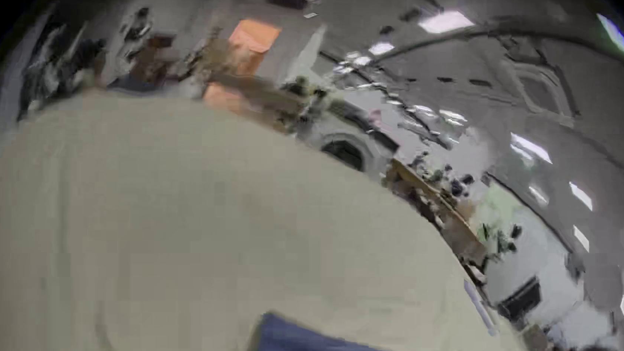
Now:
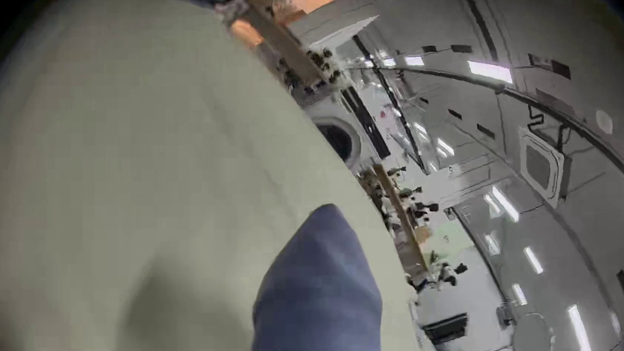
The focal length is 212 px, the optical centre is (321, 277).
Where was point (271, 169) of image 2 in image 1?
[274, 208]
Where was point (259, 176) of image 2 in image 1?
[263, 219]
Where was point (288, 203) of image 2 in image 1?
[296, 231]
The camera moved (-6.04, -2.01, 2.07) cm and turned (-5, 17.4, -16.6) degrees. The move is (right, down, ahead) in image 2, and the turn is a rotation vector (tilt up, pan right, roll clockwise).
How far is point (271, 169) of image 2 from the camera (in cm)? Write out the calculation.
In image 1: (274, 208)
Lens distortion: too large to triangulate
Estimated depth ≈ 26.3 cm
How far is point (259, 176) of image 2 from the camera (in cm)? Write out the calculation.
In image 1: (263, 219)
Lens distortion: too large to triangulate
Estimated depth ≈ 22.6 cm
